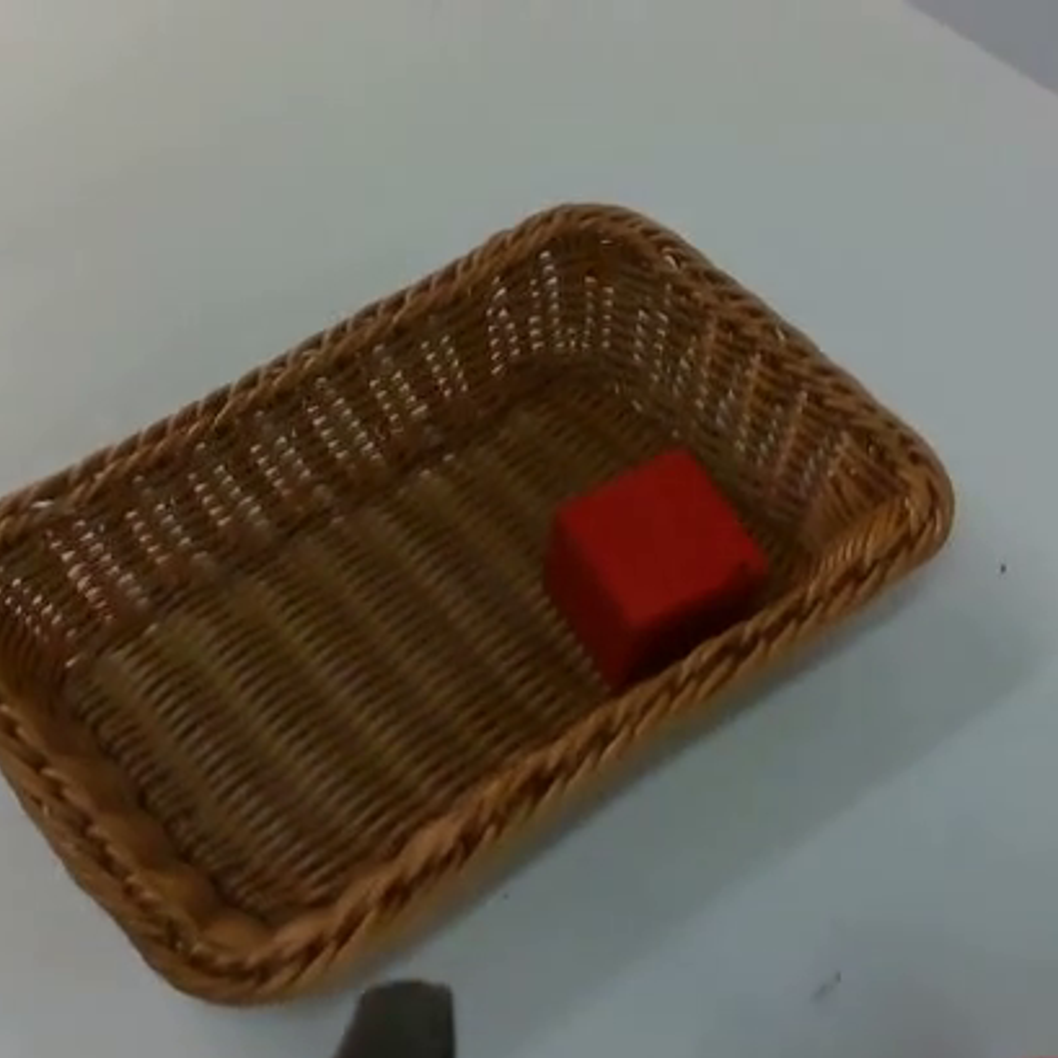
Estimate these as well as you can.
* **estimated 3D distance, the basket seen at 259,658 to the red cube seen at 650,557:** 14 cm
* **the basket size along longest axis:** 29 cm
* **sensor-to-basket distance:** 53 cm
